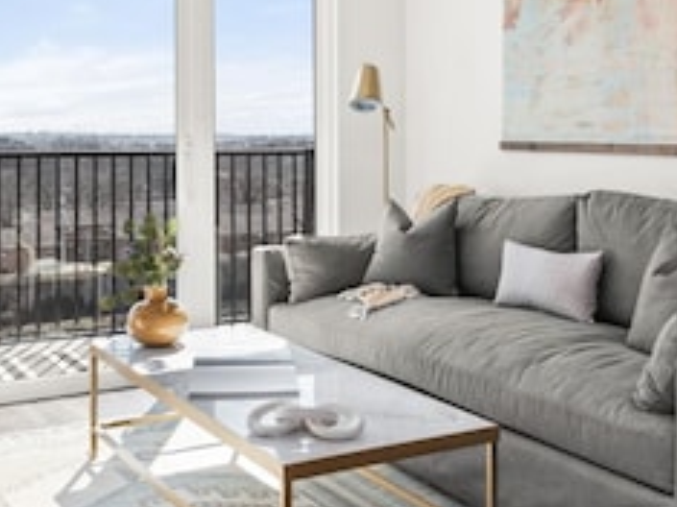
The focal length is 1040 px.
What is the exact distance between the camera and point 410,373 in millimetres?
3427

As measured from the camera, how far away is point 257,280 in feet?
14.4

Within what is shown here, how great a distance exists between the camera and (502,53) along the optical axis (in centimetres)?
458

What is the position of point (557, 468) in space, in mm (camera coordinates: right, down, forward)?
(564, 545, 2792)

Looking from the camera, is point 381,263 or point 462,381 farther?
point 381,263

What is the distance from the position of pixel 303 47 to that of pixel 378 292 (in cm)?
165

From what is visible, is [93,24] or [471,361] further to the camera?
[93,24]

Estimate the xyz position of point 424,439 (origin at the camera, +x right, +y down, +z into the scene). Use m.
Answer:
(0.20, 0.42, 2.47)

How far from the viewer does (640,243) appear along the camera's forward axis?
356 centimetres

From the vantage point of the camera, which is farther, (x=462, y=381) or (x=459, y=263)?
(x=459, y=263)

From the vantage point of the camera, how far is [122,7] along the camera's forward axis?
4.55m

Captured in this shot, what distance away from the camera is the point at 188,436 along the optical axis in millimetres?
3692

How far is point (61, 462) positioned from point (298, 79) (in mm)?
2314

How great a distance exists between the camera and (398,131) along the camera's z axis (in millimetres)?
5288

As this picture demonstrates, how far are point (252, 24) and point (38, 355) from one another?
6.00 ft

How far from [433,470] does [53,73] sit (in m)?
2.40

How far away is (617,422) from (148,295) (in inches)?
60.1

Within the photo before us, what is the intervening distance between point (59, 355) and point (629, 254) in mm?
2614

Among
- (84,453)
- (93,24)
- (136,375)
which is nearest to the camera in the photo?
(136,375)

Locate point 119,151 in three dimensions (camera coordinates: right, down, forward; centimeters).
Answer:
(-99, -47, 467)

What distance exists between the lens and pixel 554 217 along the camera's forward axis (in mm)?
3936

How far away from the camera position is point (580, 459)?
2.75 m

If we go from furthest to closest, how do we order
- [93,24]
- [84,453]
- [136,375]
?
[93,24], [84,453], [136,375]
